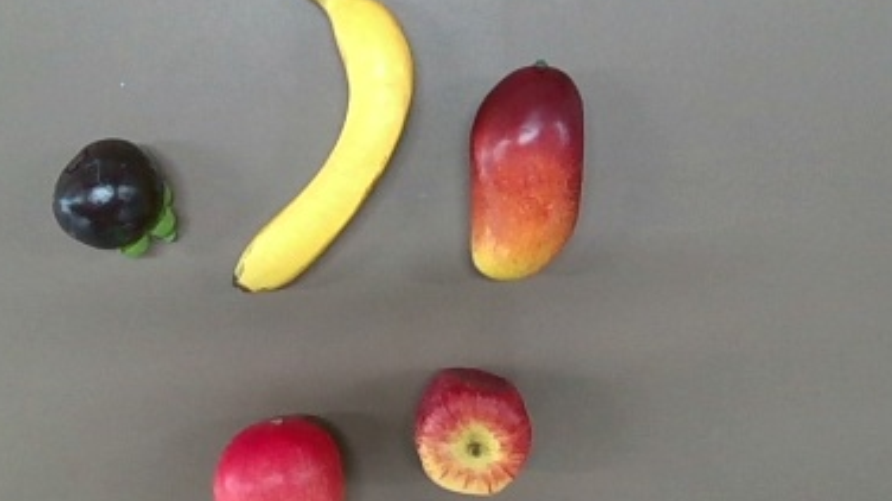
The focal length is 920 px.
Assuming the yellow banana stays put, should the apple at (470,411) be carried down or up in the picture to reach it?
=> up
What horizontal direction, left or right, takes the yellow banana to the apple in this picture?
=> right
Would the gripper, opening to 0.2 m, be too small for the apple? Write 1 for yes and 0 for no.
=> 0
